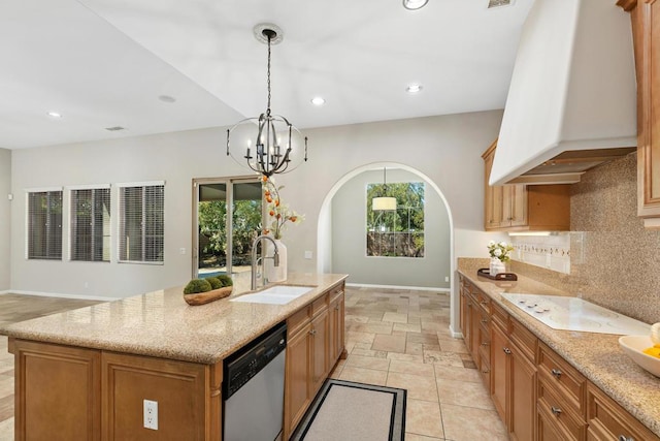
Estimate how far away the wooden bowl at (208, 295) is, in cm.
200.0
